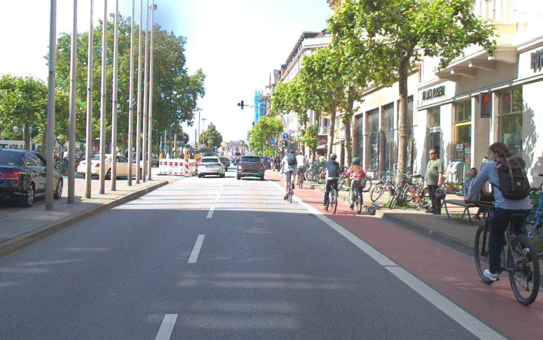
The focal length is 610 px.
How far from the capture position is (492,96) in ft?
74.4

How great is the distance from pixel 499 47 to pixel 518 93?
9.17 feet

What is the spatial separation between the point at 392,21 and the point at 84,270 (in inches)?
513

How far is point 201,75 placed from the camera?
2949 inches

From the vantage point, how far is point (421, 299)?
22.7 ft

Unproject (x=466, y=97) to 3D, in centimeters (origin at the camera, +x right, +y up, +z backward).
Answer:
(811, 287, -2532)

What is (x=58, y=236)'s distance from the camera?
11706 mm

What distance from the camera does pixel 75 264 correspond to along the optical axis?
874cm

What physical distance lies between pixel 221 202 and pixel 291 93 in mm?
20665

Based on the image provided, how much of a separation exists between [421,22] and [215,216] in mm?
7249

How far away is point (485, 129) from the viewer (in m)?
24.4

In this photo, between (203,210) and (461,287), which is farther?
(203,210)

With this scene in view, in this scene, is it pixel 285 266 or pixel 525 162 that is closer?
pixel 525 162

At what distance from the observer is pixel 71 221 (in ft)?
43.8

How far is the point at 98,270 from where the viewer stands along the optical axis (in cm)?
830

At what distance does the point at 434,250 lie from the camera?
1059cm

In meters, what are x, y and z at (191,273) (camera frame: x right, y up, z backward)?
(-1.05, -1.29, -8.03)

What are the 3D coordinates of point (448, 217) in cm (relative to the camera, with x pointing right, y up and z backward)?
(449, -114, -1546)

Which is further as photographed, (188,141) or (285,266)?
(188,141)

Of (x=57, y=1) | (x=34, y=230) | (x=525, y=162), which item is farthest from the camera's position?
(x=57, y=1)

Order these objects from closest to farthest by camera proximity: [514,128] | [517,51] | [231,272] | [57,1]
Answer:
[231,272] → [57,1] → [517,51] → [514,128]

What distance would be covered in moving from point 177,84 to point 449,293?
229 ft

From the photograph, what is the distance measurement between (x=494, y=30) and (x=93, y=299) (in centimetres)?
1808
